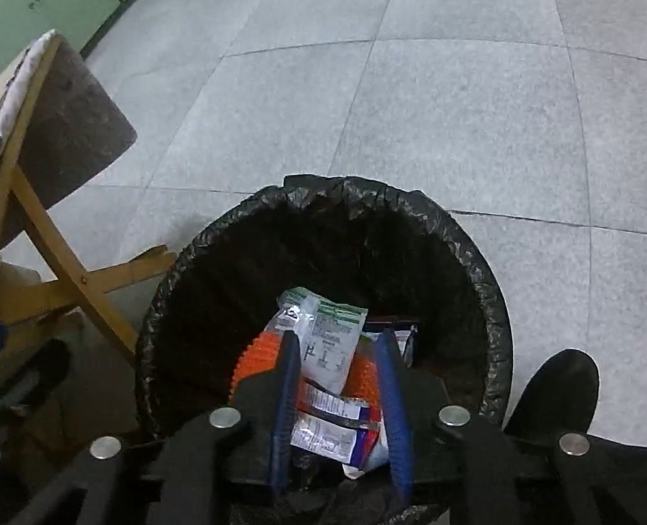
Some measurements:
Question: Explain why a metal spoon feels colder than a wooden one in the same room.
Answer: Metal conducts heat away from your hand faster than wood does.

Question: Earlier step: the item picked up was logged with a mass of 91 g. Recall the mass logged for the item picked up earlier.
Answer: 91 g

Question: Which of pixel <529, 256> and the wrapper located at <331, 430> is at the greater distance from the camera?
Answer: pixel <529, 256>

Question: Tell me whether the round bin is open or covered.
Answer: Open, with no cover

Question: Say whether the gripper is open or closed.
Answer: Open

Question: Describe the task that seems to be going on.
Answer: Handling packaging in a lined bin

